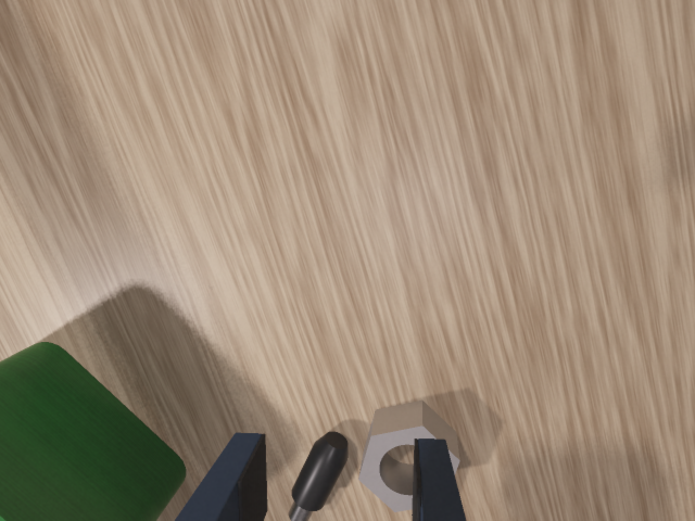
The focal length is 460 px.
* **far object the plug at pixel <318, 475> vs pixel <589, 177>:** plug at pixel <318, 475>
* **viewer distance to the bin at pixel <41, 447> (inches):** 7.5
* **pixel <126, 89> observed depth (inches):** 7.7
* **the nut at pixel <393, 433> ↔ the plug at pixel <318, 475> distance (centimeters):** 4.2
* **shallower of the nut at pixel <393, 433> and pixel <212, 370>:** nut at pixel <393, 433>
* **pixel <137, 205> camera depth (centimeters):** 20.7
